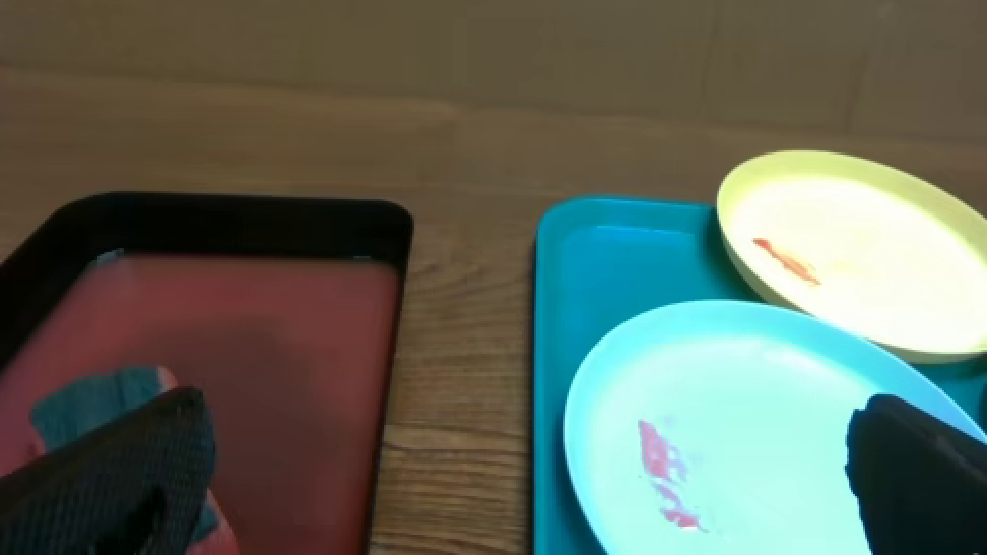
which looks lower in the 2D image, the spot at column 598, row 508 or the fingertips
The spot at column 598, row 508

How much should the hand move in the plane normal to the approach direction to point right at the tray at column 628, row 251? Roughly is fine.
Right by 0.06 m, down by 0.15 m

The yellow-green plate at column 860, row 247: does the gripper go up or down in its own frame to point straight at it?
Down

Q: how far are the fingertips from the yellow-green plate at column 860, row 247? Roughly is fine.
0.40 m

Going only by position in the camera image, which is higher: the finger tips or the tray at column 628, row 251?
The tray at column 628, row 251

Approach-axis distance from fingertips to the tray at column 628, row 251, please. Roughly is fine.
0.29 m

